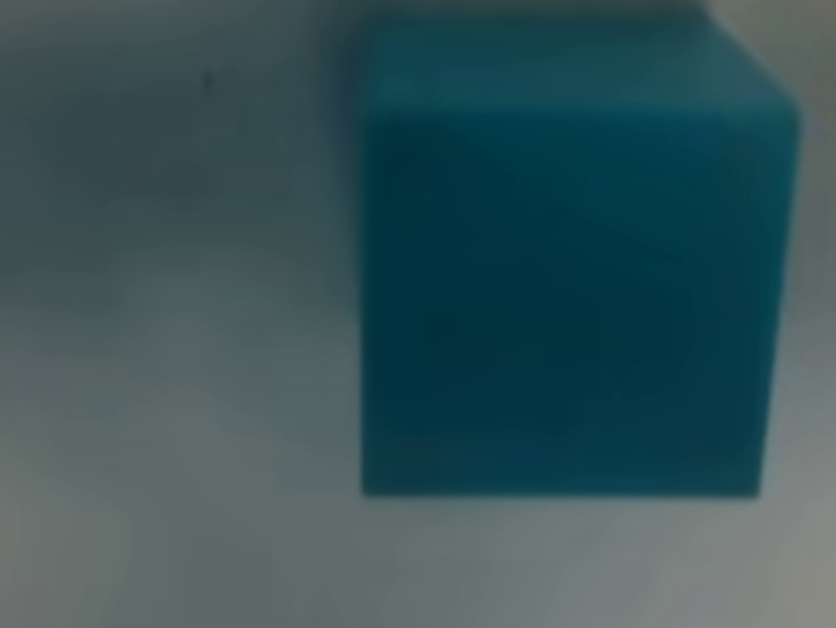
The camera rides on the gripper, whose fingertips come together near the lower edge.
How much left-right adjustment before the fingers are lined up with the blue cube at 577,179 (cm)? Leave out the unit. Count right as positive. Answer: +1.0
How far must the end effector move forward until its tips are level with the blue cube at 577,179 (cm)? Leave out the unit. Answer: 2.4
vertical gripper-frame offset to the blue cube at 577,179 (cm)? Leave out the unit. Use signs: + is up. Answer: +3.1
